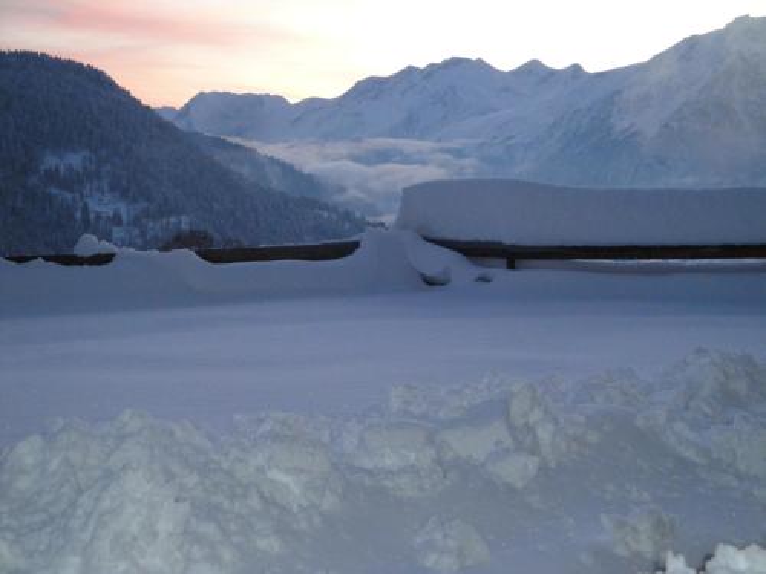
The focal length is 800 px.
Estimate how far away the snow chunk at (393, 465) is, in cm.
295.3
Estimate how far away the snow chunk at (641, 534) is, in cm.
263.5
